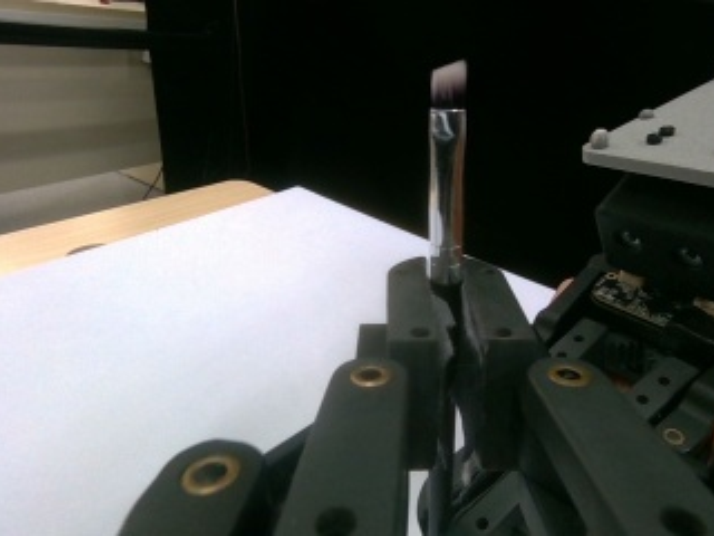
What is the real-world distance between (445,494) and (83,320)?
32.4 centimetres

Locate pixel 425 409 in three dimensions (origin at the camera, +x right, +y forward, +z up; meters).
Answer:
(0.011, 0.079, -0.023)

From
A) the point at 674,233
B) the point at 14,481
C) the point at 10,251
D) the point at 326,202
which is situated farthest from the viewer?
the point at 326,202

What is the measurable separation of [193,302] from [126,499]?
0.543 feet

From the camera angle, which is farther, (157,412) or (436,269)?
(157,412)

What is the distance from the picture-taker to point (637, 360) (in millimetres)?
158

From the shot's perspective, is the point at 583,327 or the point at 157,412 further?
the point at 157,412

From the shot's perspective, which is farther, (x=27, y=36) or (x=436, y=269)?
(x=27, y=36)

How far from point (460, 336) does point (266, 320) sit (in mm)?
300

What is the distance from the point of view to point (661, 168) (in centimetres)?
12.6

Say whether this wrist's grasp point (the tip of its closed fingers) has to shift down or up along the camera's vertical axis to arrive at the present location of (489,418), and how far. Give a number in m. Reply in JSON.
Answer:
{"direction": "down", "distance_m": 0.017}

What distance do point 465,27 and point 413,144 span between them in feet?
0.84

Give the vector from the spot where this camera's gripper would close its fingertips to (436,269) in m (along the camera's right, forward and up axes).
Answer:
(-0.003, -0.017, 0.007)

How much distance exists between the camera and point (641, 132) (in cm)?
14.2

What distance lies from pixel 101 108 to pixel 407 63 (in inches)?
40.60

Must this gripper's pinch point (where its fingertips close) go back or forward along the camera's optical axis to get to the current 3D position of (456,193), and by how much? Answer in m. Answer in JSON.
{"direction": "back", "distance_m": 0.022}

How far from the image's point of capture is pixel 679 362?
14.0 centimetres

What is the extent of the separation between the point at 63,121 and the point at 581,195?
1.43 m

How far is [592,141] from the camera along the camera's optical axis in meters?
0.14

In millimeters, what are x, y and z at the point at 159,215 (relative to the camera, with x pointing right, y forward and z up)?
(-212, 542, 57)

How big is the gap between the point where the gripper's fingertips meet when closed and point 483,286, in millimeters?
21

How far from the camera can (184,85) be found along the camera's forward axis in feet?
4.15

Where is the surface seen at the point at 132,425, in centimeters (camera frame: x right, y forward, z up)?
(-12.2, 27.4, -8.6)

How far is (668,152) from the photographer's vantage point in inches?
5.07

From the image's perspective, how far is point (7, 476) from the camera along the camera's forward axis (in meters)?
0.24

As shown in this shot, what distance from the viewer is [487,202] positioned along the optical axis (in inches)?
39.57

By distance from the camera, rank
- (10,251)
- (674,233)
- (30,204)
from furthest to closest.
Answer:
1. (30,204)
2. (10,251)
3. (674,233)
